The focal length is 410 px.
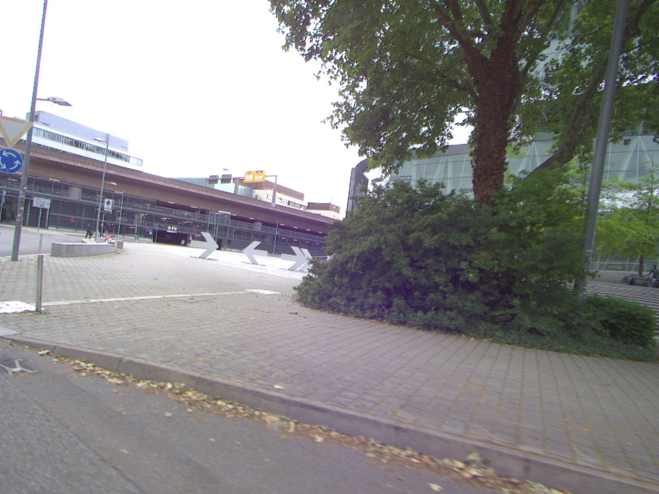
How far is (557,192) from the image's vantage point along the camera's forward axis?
10.1m

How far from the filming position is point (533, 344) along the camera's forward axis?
854 centimetres

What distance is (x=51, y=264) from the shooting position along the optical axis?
41.2ft

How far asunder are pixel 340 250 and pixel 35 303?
7.00 m

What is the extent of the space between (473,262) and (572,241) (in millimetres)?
2509

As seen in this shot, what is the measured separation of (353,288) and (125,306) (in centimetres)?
551

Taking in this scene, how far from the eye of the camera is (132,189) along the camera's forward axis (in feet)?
242

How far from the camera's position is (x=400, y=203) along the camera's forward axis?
11659 mm

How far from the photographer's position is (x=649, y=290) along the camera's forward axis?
2446cm

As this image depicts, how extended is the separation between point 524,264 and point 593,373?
3.41 metres

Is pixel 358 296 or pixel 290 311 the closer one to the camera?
pixel 290 311

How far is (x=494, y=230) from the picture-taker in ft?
31.4

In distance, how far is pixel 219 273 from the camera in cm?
1726

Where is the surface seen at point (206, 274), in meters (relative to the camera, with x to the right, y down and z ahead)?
(-5.00, 1.07, 16.16)

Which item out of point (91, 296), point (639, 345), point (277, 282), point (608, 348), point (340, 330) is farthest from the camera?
point (277, 282)

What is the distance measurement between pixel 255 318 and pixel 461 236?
5054mm

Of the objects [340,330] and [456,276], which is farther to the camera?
[456,276]

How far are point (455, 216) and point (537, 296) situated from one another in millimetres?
2615

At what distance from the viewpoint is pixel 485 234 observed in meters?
10.5

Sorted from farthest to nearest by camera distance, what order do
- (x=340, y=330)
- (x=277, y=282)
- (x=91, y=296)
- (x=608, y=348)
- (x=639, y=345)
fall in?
(x=277, y=282), (x=639, y=345), (x=608, y=348), (x=91, y=296), (x=340, y=330)

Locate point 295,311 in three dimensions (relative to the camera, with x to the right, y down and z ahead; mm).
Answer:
(-769, 1413, 9166)

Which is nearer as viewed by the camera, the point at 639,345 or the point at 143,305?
the point at 143,305

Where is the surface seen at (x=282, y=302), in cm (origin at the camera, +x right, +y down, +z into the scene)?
(-125, 141, 1069)
